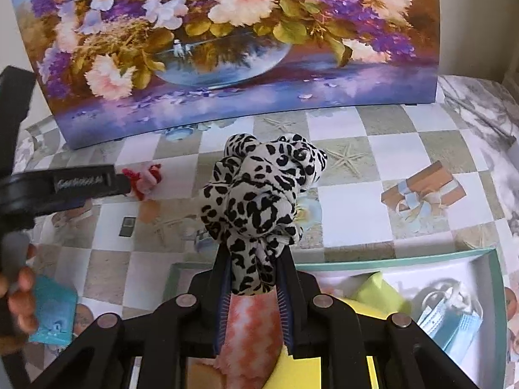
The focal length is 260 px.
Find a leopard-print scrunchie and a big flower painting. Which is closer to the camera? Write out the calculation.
Leopard-print scrunchie: pixel (254, 189), depth ≈ 10.1 cm
Big flower painting: pixel (164, 6), depth ≈ 23.8 cm
Compare the depths: 10.1 < 23.8
Answer: leopard-print scrunchie
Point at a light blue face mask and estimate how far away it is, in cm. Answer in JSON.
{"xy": [451, 322], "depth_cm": 13.5}
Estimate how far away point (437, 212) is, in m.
0.21
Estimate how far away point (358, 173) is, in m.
0.25
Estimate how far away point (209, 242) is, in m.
0.25
